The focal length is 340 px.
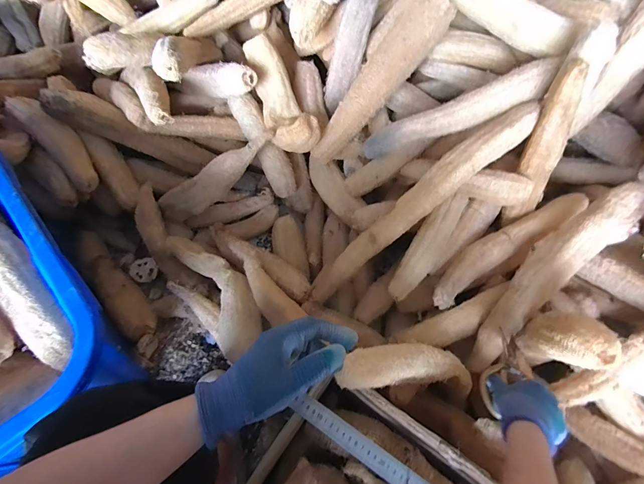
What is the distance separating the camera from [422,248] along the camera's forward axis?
70.8 centimetres

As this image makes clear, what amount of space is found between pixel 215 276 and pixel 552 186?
2.968 feet

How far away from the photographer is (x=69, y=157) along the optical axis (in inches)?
32.88

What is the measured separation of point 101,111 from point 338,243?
0.661m

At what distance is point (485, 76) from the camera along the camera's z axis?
0.823 m

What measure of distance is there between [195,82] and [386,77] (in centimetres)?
49.3

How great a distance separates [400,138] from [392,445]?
1.926 feet

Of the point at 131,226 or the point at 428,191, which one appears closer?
the point at 428,191

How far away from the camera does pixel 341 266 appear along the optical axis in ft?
2.407

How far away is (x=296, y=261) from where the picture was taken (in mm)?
885

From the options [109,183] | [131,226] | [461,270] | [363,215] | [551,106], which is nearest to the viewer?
[551,106]

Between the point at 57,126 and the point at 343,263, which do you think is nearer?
the point at 343,263

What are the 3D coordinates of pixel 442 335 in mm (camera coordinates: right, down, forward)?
(239, 185, 676)

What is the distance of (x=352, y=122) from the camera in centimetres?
76.8

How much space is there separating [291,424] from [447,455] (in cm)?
22.1

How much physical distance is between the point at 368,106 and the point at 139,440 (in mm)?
711

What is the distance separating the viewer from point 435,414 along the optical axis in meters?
0.633

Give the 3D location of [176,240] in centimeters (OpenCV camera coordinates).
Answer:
(-34.8, -0.4, 81.1)

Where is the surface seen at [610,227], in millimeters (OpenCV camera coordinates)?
(510, -25, 601)

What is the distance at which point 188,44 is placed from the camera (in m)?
0.895

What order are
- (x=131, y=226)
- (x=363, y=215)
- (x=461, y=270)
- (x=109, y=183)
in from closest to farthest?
(x=461, y=270) → (x=363, y=215) → (x=109, y=183) → (x=131, y=226)

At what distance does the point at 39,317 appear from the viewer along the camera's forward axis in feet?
1.562
